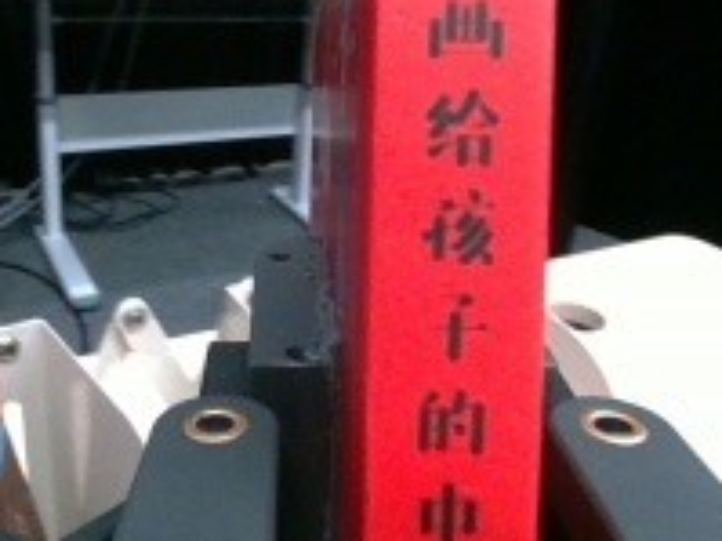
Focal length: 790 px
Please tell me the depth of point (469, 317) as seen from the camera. about 59 mm
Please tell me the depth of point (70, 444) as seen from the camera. about 271 mm
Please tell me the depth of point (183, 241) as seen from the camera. about 2182 mm
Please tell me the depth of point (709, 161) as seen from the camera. about 1701 mm
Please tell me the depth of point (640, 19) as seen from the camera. about 1806 mm
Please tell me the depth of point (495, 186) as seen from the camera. about 58 mm
